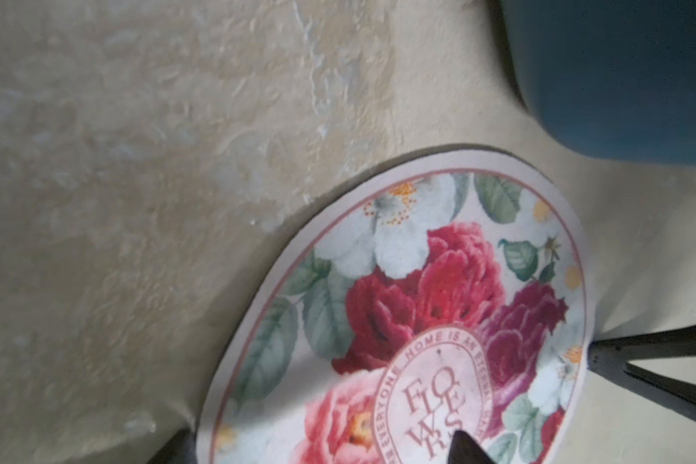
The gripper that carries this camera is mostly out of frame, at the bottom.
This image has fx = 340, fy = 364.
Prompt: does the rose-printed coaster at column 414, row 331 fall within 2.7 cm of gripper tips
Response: nope

